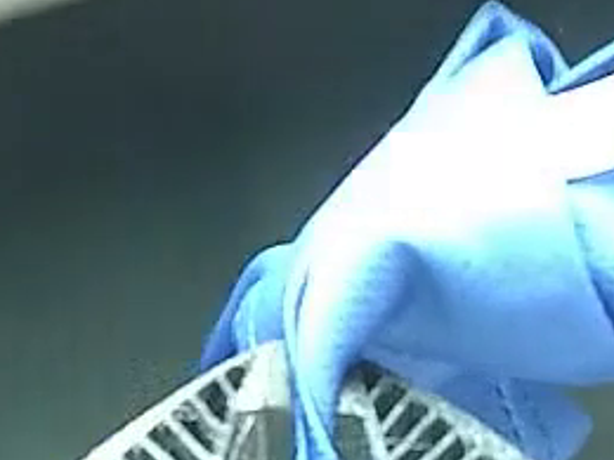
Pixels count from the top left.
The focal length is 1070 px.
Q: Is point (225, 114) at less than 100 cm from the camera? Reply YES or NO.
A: YES
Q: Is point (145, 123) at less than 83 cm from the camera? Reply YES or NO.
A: YES
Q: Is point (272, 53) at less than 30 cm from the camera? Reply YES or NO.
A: NO
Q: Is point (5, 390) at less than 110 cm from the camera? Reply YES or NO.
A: YES
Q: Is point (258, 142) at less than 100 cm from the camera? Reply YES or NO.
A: YES
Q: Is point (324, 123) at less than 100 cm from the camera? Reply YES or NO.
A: YES
